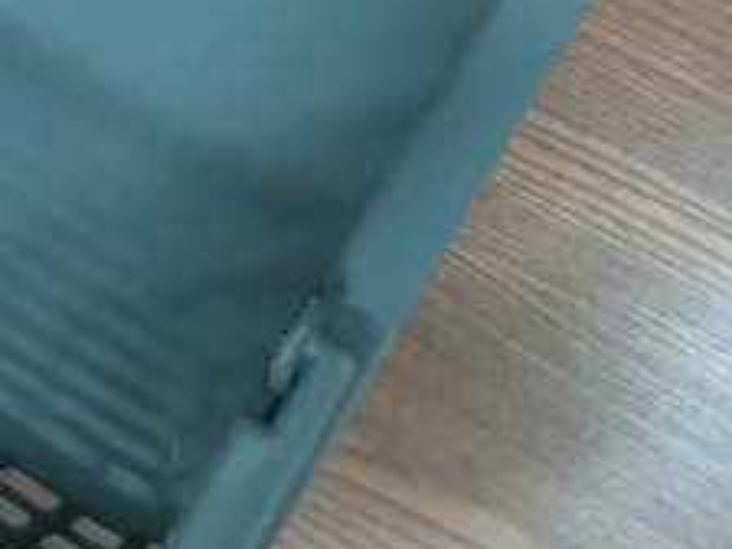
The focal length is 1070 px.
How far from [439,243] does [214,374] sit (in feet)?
0.924

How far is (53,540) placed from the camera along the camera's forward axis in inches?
17.50

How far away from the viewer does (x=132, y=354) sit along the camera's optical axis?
1.529ft

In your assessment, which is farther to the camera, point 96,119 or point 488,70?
point 96,119

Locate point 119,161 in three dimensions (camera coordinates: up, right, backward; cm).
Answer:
(5.0, -10.5, -47.1)

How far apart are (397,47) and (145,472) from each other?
0.676 feet

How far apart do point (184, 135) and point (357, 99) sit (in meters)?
0.077

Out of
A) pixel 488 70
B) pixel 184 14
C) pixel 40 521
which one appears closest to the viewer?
pixel 488 70

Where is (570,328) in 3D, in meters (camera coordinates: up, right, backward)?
(-0.022, 0.087, -0.449)

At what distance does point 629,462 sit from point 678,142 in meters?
0.137

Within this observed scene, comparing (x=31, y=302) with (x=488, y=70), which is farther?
(x=31, y=302)

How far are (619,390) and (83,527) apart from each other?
229 mm

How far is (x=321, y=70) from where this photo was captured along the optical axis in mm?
457

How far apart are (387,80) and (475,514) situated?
187 mm

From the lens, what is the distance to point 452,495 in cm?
45.5

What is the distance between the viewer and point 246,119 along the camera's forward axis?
18.18 inches

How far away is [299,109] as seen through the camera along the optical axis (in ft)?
1.503

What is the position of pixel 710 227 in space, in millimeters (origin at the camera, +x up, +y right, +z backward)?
(20, 147, -441)

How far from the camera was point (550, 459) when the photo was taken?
1.473 feet

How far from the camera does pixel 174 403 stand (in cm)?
46.1

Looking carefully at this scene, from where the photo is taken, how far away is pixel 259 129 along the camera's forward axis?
1.512ft

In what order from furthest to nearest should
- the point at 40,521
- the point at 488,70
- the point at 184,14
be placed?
the point at 184,14 → the point at 40,521 → the point at 488,70

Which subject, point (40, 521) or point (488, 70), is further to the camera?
point (40, 521)
